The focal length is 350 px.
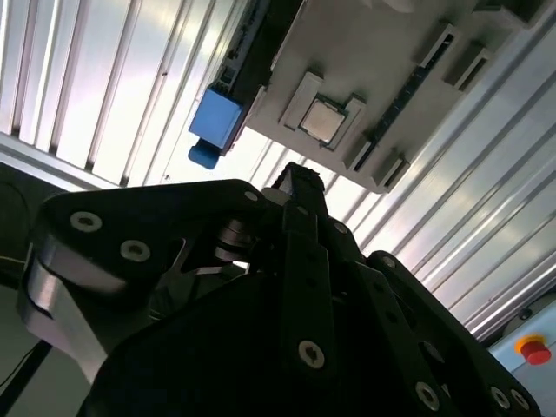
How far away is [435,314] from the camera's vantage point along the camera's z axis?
10.4 centimetres

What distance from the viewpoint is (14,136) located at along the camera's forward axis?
36.2 centimetres

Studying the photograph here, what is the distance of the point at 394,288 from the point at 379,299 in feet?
0.089

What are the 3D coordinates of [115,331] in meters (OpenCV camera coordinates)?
(-0.033, 0.026, 0.070)

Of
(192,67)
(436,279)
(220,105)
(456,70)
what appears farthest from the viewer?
(436,279)

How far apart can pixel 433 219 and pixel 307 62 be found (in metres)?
0.226

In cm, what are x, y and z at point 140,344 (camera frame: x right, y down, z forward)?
(-2.4, 2.5, 6.1)

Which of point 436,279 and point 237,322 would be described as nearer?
point 237,322

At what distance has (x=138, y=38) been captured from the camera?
310mm

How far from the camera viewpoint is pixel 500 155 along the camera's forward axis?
350mm

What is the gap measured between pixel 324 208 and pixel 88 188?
1.120 ft

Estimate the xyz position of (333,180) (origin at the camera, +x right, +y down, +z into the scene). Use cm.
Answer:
(6.1, -2.8, 37.3)

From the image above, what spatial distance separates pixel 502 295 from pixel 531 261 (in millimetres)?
59

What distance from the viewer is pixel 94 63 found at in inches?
12.69

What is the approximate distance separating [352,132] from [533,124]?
0.179m

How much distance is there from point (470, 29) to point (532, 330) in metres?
0.362

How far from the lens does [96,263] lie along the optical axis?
2.71 inches

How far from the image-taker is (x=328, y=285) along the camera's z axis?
8.9cm

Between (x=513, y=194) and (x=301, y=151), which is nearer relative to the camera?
(x=301, y=151)

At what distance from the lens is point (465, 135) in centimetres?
34.2

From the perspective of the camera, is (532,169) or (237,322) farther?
(532,169)

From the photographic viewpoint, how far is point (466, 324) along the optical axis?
1.557 feet

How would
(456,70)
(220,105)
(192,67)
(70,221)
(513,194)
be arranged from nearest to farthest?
(70,221)
(220,105)
(456,70)
(192,67)
(513,194)
